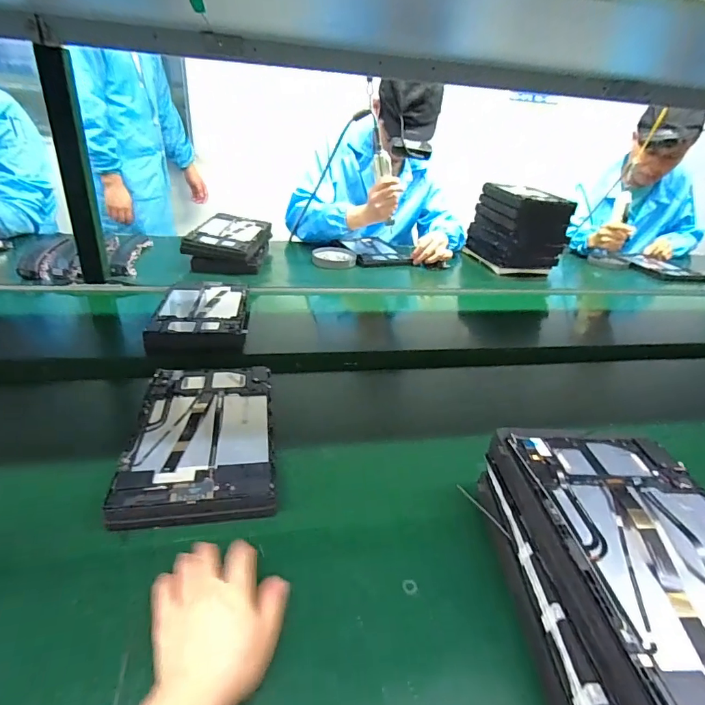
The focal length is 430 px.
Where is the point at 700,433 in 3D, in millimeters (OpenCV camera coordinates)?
(1387, 326, 1736)

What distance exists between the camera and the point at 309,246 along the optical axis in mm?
1271

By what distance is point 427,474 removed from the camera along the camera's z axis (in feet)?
1.591

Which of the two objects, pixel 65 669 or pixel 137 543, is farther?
pixel 137 543

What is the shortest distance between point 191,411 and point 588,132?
1.553 meters

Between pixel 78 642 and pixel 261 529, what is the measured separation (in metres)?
0.150

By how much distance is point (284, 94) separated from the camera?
176.6 centimetres

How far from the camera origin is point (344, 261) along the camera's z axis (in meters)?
1.102

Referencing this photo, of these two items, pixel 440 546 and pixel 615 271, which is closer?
pixel 440 546

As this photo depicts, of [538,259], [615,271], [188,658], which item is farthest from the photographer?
[615,271]

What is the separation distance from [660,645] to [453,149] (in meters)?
1.762

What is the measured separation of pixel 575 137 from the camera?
57.92 inches

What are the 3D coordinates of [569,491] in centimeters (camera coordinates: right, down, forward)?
(17.4, 11.2, 34.9)

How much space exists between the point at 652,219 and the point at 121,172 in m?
1.821

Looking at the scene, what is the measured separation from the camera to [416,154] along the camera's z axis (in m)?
1.078

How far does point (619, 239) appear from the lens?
1.231 m

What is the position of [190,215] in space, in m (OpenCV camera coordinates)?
(-0.703, -0.594, 1.886)

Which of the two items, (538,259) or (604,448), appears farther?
(538,259)

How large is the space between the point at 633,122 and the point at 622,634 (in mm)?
1554

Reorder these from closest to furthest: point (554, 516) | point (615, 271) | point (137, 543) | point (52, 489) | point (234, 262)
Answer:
point (554, 516), point (137, 543), point (52, 489), point (234, 262), point (615, 271)

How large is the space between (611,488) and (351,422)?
642mm

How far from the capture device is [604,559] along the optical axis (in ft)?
0.977

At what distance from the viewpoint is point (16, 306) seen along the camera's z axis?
1208mm
